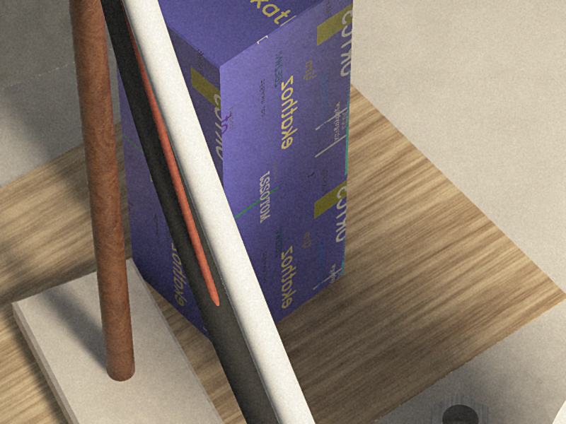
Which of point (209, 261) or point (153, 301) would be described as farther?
point (153, 301)

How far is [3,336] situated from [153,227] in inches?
3.62

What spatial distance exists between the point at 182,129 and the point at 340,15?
18.6cm

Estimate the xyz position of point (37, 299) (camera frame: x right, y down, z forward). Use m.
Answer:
(-0.115, 0.041, 1.111)

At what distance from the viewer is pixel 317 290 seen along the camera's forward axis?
1129 millimetres

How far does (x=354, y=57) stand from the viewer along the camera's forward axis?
1.226 m

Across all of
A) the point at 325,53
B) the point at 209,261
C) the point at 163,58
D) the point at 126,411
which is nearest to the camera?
the point at 163,58

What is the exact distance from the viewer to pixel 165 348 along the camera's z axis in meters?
1.093

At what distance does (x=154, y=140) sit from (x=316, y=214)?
0.229 m

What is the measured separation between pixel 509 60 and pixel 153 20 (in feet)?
1.445

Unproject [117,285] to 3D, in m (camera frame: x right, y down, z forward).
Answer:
(-0.072, 0.032, 1.025)

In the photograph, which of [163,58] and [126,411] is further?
[126,411]

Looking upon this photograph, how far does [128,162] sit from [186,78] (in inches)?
4.14

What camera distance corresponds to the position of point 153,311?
1.106m

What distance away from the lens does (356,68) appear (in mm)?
1221

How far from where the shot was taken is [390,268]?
3.742 feet

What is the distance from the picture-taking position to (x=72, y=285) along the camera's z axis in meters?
1.115

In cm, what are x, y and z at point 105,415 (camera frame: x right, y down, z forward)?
(-8.0, 9.2, 107.1)

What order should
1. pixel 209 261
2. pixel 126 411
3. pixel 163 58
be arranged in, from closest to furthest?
pixel 163 58 < pixel 209 261 < pixel 126 411

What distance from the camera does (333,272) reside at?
1.129 meters

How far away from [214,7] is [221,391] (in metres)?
0.210

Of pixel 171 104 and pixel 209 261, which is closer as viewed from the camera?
pixel 171 104

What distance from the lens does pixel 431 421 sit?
107.1cm
